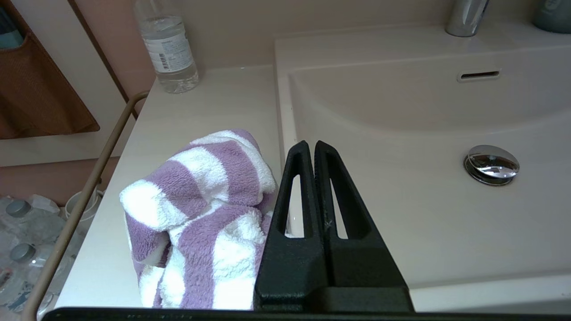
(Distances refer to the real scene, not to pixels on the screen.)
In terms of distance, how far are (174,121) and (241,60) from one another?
0.192 meters

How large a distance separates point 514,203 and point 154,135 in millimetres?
515

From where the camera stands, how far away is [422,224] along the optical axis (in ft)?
1.172

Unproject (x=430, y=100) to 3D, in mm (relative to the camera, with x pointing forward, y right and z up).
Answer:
(462, 232, 104)

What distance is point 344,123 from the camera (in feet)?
1.566

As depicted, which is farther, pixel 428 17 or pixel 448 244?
pixel 428 17

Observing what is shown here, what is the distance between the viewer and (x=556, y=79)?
447 millimetres

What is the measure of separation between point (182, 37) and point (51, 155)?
1.958 ft

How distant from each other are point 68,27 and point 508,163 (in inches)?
29.40

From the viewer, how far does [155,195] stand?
7.64 inches

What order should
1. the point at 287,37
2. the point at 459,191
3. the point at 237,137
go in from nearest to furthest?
the point at 237,137 → the point at 459,191 → the point at 287,37

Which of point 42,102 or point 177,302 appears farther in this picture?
point 42,102

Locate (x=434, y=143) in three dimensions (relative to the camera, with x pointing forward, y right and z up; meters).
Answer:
(0.449, 0.231, 0.033)

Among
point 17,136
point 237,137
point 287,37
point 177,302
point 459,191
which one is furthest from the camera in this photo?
point 17,136

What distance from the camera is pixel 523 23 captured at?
0.483m

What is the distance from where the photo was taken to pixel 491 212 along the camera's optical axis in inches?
14.32

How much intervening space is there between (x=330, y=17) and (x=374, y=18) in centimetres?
7.8

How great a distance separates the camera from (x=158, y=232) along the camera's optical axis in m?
0.184

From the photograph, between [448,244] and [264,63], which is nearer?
[448,244]

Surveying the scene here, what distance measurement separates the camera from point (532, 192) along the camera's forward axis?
1.243 ft

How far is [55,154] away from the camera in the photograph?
0.791m

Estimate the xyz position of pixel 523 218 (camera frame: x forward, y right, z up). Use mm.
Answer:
(356, 295, -67)

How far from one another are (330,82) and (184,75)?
0.862 feet
